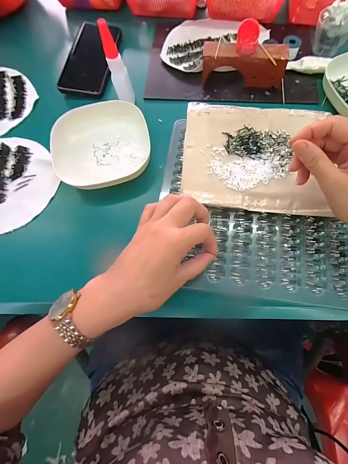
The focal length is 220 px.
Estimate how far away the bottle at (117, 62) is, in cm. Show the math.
Edges: (101, 18), (127, 101)
Actual span ~ 13.1 cm
Span in the image = sqrt((127 - 101)**2 + (101 - 18)**2) = 87 px
Distance from the camera = focal length * actual span / span in the image = 220 * 13.1 / 87 = 33.1 cm
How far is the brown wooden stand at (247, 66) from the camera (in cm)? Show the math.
Edges: (202, 62), (286, 66)
Actual span ~ 13.9 cm
Span in the image = sqrt((286 - 202)**2 + (66 - 62)**2) = 84 px
Distance from the camera = focal length * actual span / span in the image = 220 * 13.9 / 84 = 36.4 cm
